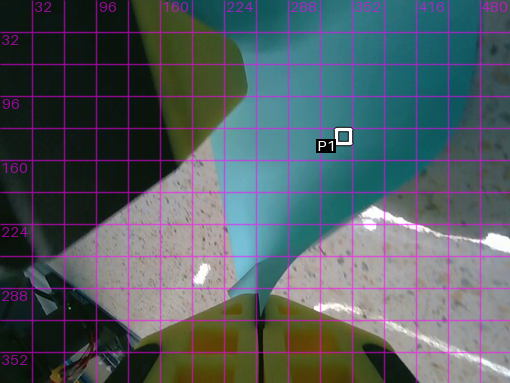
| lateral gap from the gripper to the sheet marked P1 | right 2.7 centimeters |
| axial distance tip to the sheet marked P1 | 3.3 centimeters |
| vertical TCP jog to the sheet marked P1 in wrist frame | up 4.4 centimeters |
